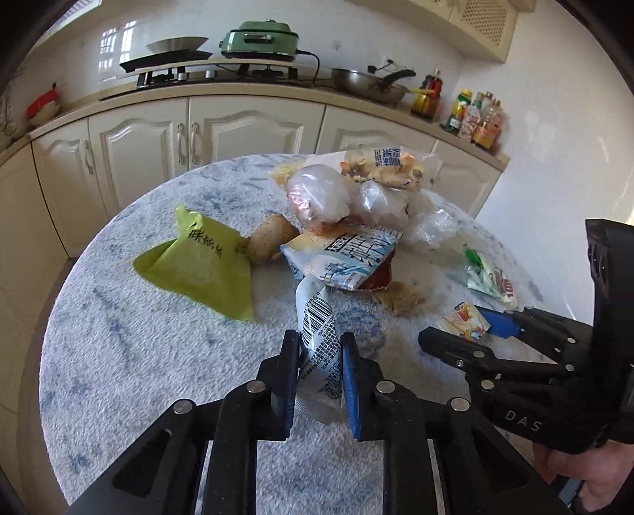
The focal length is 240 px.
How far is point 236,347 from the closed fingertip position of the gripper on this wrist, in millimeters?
55

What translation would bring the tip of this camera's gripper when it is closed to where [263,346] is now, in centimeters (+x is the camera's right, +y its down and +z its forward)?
(-3.5, 0.8, 2.1)

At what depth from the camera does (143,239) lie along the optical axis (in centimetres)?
19.2

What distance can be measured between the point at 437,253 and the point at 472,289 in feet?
0.20

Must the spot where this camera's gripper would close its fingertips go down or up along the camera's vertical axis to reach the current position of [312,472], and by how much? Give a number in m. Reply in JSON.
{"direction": "down", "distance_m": 0.070}

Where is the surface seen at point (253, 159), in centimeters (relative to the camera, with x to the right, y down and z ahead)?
(-10.0, -18.2, 33.9)

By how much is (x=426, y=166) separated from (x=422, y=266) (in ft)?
0.33

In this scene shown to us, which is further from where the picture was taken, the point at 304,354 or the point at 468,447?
the point at 304,354

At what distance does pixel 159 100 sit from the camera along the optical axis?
0.49m

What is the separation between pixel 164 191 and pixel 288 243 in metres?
0.20

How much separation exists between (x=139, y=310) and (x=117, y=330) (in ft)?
0.08

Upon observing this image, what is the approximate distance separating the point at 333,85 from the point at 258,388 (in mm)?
1098

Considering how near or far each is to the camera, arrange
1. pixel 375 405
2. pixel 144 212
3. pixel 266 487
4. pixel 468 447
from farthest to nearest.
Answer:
1. pixel 144 212
2. pixel 266 487
3. pixel 375 405
4. pixel 468 447

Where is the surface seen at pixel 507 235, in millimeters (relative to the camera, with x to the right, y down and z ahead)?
(803, -185, 827)

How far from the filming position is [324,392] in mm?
107

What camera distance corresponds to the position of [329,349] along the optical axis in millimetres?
108

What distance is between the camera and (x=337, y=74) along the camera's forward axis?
72.8 cm

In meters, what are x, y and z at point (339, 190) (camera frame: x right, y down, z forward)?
(0.016, -0.068, 0.183)

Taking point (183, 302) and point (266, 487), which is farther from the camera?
point (183, 302)

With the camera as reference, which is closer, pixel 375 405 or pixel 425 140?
pixel 375 405

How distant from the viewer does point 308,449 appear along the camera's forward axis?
11.4cm

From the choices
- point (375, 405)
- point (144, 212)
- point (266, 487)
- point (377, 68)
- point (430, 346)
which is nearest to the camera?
point (375, 405)

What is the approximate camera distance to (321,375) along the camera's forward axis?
10.6 centimetres

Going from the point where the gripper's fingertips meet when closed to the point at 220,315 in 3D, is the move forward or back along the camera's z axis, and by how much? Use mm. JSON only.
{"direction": "forward", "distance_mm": 31}

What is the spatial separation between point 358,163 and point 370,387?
0.20 m

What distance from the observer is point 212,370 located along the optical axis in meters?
0.13

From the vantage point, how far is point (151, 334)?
0.451ft
